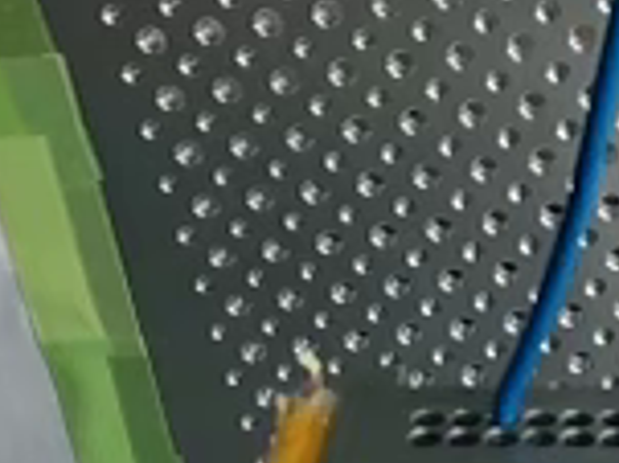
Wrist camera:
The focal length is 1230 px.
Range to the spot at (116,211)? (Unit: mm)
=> 454 millimetres
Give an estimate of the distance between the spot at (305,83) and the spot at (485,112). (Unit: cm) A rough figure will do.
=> 6 centimetres
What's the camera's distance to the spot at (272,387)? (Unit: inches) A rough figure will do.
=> 19 inches
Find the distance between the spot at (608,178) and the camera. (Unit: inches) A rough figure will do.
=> 16 inches
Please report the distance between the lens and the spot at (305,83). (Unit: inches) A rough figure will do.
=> 16 inches
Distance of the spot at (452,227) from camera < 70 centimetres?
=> yes
